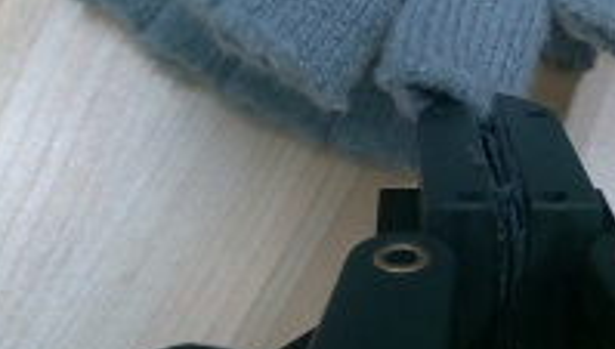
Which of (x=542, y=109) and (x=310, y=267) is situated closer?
(x=542, y=109)

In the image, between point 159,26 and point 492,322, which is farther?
point 159,26

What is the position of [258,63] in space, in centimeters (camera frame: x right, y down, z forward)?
(-0.8, -1.9, 11.8)

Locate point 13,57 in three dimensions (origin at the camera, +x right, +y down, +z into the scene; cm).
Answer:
(-6.4, -2.6, 16.3)

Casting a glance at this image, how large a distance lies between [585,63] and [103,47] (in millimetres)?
111

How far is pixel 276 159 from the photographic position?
0.152 m

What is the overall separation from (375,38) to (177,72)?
6.4 centimetres

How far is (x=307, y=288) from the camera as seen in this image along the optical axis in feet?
0.472

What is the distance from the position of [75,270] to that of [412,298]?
0.099 m

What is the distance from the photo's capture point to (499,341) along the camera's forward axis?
0.273 feet

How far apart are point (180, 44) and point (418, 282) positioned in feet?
0.316

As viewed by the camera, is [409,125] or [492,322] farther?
[409,125]

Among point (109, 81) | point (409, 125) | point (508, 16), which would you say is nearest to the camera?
point (508, 16)

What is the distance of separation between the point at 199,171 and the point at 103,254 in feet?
0.084

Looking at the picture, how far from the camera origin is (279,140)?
0.153m

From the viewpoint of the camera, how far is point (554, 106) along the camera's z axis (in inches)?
5.93

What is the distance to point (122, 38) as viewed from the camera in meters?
0.163

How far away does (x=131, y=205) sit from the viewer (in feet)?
0.497

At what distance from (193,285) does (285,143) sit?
0.117 feet

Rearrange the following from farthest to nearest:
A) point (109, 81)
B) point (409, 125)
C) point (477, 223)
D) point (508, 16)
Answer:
1. point (109, 81)
2. point (409, 125)
3. point (508, 16)
4. point (477, 223)

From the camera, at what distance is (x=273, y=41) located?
0.359 feet

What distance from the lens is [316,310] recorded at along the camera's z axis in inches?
5.61

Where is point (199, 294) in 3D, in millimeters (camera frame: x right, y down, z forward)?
(-21, 25, 145)
